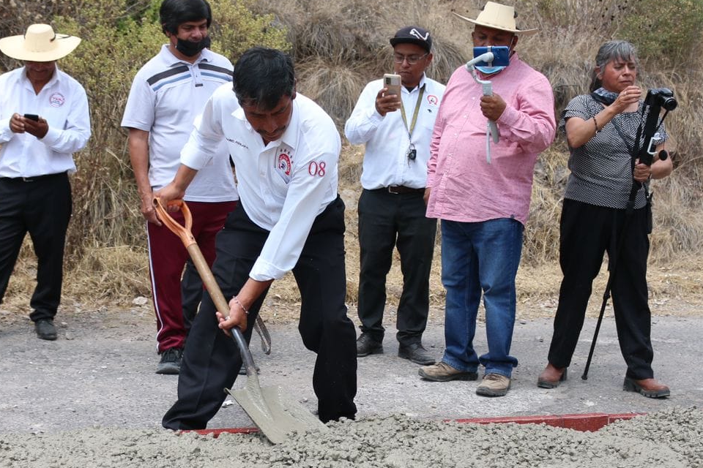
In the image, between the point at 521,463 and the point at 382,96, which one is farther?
the point at 382,96

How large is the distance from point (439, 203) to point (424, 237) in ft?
2.45

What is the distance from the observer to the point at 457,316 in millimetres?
5747

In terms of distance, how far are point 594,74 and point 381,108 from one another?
3.63 feet

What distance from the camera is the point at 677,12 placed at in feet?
38.7

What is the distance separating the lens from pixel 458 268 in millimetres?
5691

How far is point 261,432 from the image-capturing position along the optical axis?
13.0ft

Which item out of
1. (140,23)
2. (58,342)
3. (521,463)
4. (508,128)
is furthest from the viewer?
(140,23)

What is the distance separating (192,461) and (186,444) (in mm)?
112

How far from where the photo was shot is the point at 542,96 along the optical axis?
5.51m

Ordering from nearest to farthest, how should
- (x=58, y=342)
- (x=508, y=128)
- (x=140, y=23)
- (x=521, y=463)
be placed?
(x=521, y=463), (x=508, y=128), (x=58, y=342), (x=140, y=23)

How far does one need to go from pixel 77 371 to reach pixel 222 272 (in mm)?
1723

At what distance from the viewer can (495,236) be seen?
5.49 meters

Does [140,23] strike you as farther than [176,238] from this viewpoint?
Yes

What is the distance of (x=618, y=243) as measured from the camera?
18.5ft

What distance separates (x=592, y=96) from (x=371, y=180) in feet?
4.53

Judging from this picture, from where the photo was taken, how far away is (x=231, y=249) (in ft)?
14.6

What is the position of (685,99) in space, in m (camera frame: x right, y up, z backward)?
(3.49, 1.41, -11.62)

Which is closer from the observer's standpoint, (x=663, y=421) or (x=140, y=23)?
(x=663, y=421)

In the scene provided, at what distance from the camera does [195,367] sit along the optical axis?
13.9ft

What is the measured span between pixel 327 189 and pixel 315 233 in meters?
0.30

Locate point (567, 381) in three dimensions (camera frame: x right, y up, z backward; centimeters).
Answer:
(118, -82, -599)

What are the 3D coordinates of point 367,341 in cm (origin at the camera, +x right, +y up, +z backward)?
(9, -65, -640)
